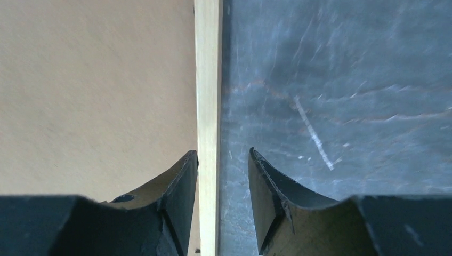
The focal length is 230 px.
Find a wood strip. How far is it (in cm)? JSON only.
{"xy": [209, 55], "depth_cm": 15.4}
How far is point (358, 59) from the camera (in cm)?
15.1
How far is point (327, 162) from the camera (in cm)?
18.6
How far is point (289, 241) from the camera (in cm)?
6.0
